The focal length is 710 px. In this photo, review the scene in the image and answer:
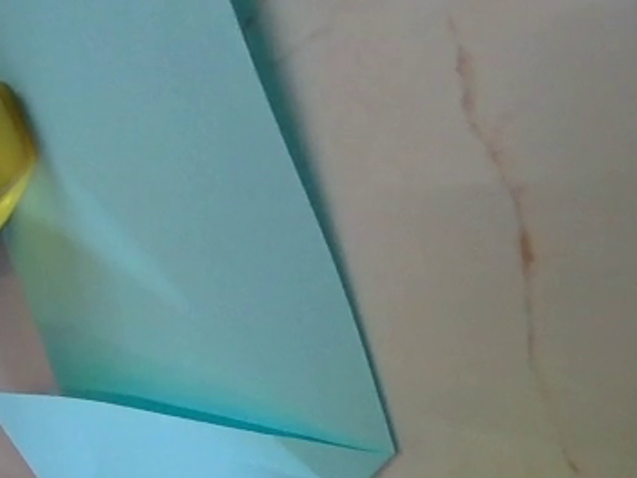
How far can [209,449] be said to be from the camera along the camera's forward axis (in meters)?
0.12

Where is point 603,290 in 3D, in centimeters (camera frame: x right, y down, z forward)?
(2.4, 0.4, 6.1)

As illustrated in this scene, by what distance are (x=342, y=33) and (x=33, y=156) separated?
0.07 meters

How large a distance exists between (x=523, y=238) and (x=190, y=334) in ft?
0.21

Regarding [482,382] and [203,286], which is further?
[203,286]

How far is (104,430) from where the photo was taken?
0.490ft

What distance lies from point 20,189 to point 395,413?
76 mm

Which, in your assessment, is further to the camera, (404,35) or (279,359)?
(279,359)

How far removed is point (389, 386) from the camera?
0.09 meters

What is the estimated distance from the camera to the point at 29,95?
113mm

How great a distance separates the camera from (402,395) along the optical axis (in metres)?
0.08

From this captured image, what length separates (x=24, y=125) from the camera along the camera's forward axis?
4.59 inches

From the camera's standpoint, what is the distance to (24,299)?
0.16m

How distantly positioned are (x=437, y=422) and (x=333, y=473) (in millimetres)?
25

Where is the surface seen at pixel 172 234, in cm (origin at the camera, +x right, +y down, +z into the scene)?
(-2.1, -0.1, 10.2)

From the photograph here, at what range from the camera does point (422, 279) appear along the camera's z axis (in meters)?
0.07

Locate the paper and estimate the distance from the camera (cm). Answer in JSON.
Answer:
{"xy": [181, 227], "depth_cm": 10.0}

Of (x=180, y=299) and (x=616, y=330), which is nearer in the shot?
(x=616, y=330)
